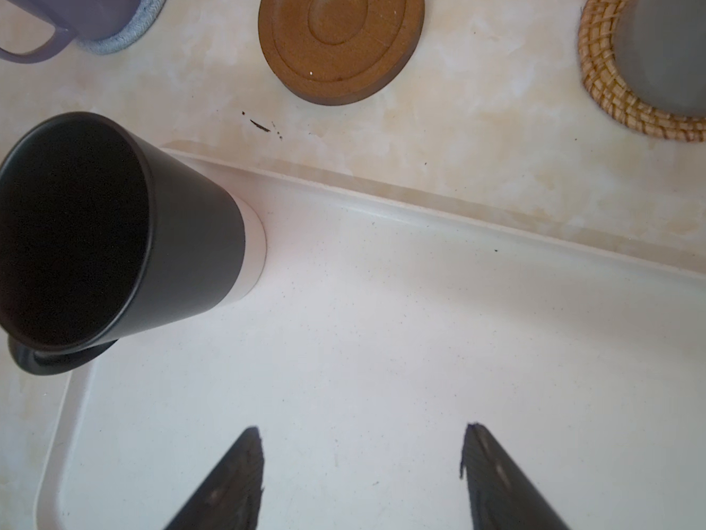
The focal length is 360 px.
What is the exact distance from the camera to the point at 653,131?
17.5cm

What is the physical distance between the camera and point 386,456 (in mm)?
208

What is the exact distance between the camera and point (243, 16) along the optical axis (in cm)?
24.8

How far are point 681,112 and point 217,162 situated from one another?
0.260 metres

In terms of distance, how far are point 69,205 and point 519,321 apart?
0.759 feet

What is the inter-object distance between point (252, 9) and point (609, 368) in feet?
0.996

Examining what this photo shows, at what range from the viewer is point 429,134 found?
0.688ft

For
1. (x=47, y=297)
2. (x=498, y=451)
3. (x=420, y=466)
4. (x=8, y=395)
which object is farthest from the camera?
(x=8, y=395)

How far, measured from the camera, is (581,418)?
0.598ft

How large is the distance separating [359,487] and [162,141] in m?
0.255

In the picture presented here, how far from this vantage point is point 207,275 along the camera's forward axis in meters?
0.171

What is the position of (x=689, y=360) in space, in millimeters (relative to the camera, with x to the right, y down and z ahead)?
(162, 43, 170)

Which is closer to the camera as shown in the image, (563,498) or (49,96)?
(563,498)

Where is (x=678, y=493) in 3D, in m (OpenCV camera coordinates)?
(0.153, 0.100, 0.170)

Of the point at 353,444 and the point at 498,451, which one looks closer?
the point at 498,451

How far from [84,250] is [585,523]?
0.918ft

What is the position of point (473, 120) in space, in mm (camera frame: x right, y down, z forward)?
(71, -80, 203)

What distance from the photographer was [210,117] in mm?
252

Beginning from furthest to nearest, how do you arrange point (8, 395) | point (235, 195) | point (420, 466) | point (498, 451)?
1. point (8, 395)
2. point (235, 195)
3. point (420, 466)
4. point (498, 451)

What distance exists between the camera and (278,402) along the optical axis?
226 mm

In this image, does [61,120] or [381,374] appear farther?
[381,374]

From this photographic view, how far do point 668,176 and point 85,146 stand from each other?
0.915 feet

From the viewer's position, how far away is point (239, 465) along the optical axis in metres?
0.081
